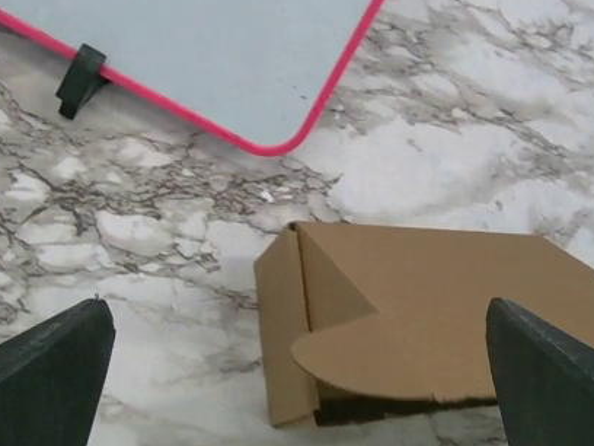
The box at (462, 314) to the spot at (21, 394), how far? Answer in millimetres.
199 millimetres
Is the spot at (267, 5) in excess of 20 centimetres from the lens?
yes
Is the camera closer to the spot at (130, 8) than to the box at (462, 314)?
no
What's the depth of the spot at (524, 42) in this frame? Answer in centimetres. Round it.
56 centimetres
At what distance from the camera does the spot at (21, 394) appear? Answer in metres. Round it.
0.11 metres
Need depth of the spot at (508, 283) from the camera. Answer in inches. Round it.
12 inches
